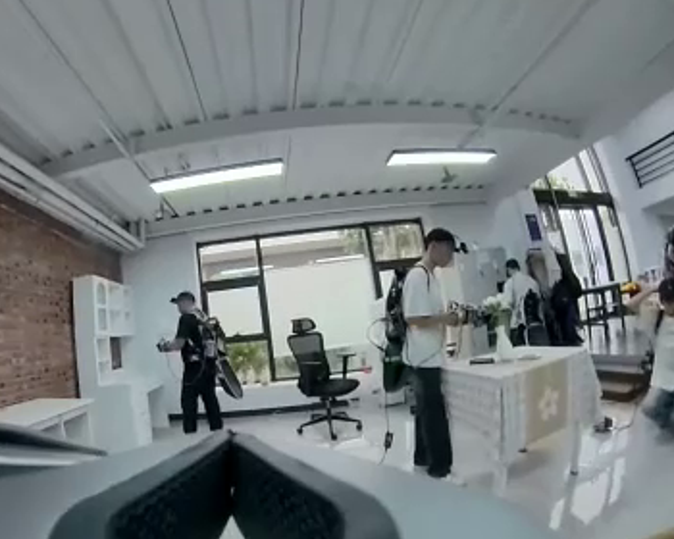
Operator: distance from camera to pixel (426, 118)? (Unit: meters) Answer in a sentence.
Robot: The camera sees pixel (426, 118) at a depth of 2.465 meters.
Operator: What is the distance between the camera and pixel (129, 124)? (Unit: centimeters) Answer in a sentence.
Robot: The camera sees pixel (129, 124) at a depth of 173.1 centimeters.
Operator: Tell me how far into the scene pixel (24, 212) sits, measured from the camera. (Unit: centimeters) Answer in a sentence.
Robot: From where the picture was taken, pixel (24, 212) is about 150.0 centimeters away.
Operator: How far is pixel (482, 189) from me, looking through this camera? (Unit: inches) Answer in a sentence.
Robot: Pixel (482, 189) appears at a camera distance of 181.6 inches.
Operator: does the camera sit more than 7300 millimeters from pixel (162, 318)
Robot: no
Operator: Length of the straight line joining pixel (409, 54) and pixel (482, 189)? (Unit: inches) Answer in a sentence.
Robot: A straight line from pixel (409, 54) to pixel (482, 189) would be 126.9 inches long.
